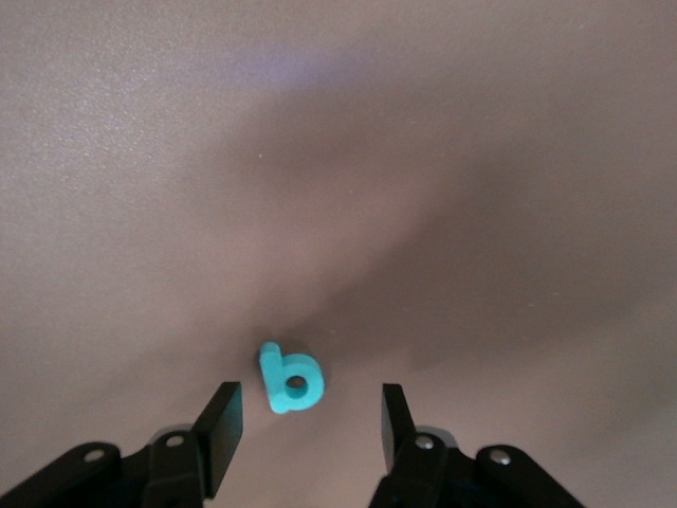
> Find the real distance, not the image one, between point [117, 251] and point [488, 379].
[A] 174mm
[B] 376mm
[C] 810mm
[D] 81mm
[A] 174mm
> So how far is point [178, 50] from point [159, 384]?
[A] 205mm
[B] 134mm
[B] 134mm
> What distance is point [551, 184] from the camera at?
[A] 111mm
[B] 173mm
[B] 173mm
> Relative to the camera, is point [178, 50] nearer than point [488, 379]?
[A] No
[B] Yes
[B] Yes
> How far off is point [360, 146] from whoever took this picture?
[A] 83mm
[B] 23mm
[C] 158mm
[D] 44mm
[C] 158mm
> How far back from the lens is point [206, 464]?
[A] 57mm
[B] 27mm
[C] 120mm
[C] 120mm
